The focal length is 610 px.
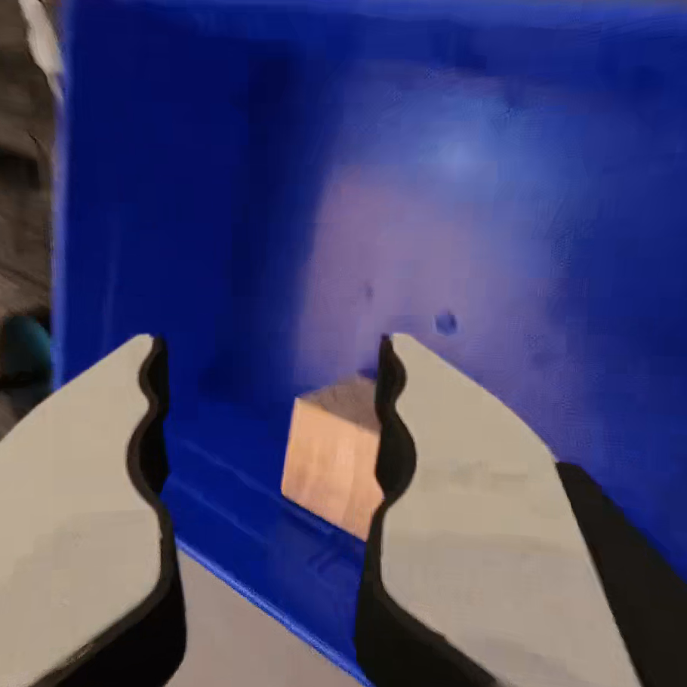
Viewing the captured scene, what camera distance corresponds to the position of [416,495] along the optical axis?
85 millimetres

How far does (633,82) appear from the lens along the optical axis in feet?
0.75

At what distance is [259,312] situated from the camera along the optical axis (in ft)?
1.11

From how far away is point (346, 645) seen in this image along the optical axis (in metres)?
0.22

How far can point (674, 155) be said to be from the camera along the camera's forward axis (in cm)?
22.8

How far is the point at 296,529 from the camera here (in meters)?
0.27

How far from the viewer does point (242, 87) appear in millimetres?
304
